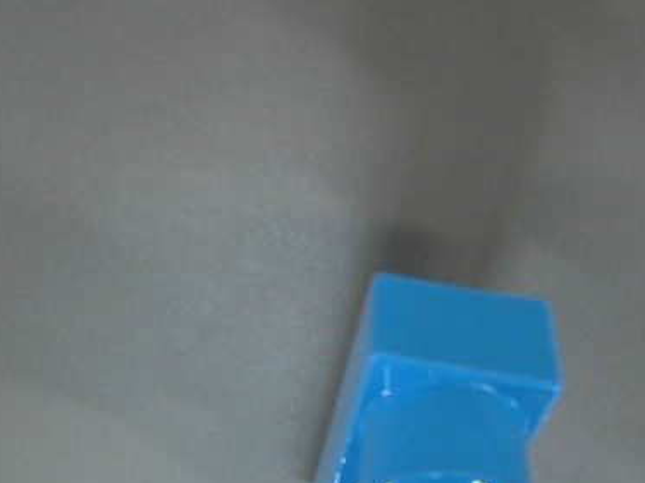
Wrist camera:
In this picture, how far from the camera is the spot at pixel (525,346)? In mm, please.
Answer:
124 mm
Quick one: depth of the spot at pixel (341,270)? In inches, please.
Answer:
7.2 in
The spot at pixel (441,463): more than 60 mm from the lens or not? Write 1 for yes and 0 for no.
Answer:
1
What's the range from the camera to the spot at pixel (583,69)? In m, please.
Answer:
0.144 m
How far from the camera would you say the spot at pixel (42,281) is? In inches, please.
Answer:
7.7 in
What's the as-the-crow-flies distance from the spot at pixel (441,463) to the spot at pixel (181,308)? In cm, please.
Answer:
9.9 cm
